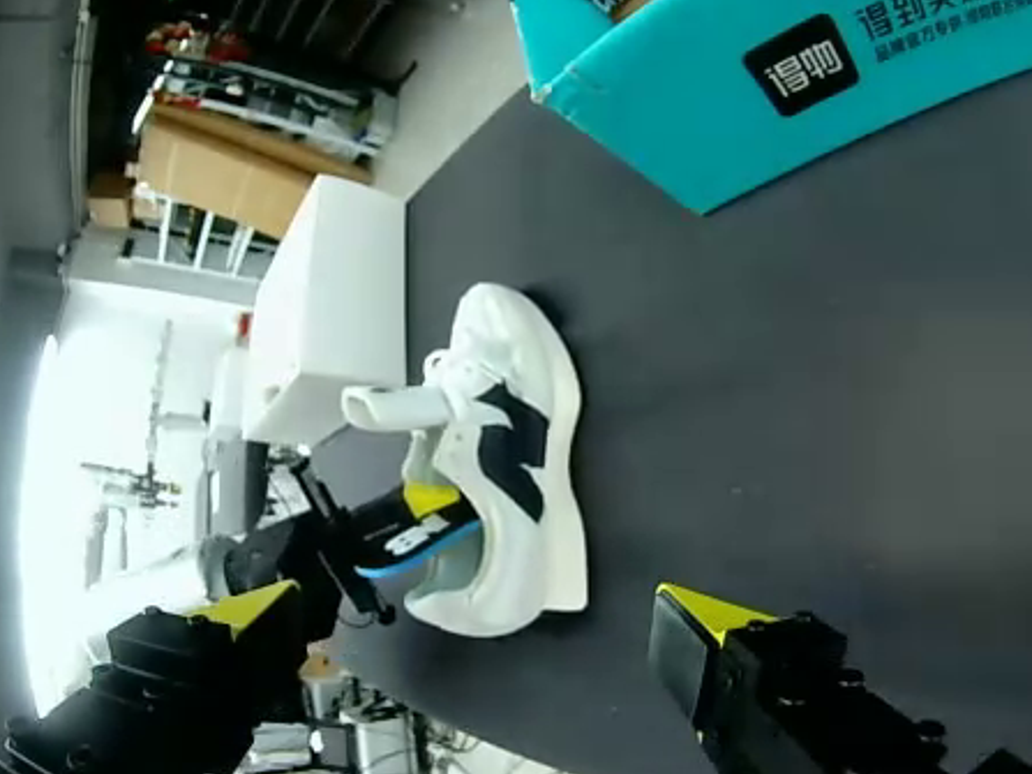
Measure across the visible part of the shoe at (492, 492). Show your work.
True span ≈ 21.6 cm
Edge pixels: (447, 350), (532, 619)
Apparent span = √((532 − 447)² + (619 − 350)²) = 282 px
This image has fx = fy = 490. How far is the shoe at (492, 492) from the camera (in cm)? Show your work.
Distance = focal length × true span / apparent span = 490 × 21.6 / 282 = 37.5 cm
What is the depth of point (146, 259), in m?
4.092
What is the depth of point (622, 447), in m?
0.337
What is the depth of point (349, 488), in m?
0.729
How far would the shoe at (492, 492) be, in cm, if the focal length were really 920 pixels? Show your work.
Distance = focal length × true span / apparent span = 920 × 21.6 / 282 = 70.5 cm
